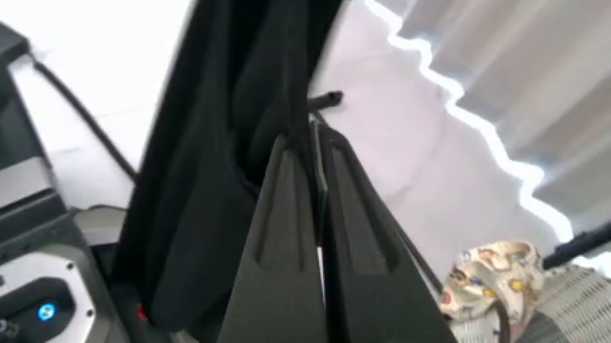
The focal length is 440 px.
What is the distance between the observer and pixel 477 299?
70.3 cm

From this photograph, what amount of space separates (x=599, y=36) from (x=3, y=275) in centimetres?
131.8

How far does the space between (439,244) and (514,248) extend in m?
0.639

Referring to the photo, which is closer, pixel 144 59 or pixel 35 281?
pixel 35 281

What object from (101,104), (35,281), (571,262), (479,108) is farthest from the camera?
(479,108)

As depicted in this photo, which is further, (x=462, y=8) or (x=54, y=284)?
(x=462, y=8)

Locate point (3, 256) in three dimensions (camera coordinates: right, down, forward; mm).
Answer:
(-357, 101, 486)

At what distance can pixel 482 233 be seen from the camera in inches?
53.16

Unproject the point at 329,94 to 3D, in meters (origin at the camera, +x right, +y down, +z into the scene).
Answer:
(0.075, -0.254, 1.428)

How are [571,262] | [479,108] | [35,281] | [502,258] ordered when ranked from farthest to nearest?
[479,108], [571,262], [502,258], [35,281]

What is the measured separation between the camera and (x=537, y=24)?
1210mm

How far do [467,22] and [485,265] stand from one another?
96.1 centimetres

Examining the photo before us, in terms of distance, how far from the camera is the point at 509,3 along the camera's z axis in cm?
125.4

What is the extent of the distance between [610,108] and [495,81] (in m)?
0.319

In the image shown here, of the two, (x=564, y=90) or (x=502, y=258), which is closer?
(x=502, y=258)

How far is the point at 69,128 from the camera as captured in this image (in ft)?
3.694

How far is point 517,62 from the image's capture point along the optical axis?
1.296 metres

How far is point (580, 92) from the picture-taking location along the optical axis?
3.849 feet

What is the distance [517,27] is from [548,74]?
0.158 meters

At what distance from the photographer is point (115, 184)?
42.53 inches

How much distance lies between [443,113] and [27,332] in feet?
4.557

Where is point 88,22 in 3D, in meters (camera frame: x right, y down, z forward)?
(-0.699, -0.480, 1.316)

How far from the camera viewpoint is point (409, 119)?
1503mm
